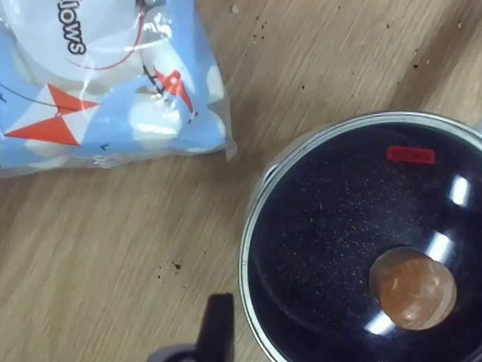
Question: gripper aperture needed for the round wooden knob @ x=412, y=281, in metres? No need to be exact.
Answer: 0.04 metres

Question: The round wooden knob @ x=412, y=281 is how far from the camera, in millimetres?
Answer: 233 millimetres

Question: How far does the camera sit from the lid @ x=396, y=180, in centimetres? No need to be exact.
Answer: 27 centimetres

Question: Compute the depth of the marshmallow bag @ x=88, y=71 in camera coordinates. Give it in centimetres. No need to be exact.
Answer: 26 centimetres

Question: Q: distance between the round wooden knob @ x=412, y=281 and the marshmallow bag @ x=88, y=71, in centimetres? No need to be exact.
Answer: 19 centimetres

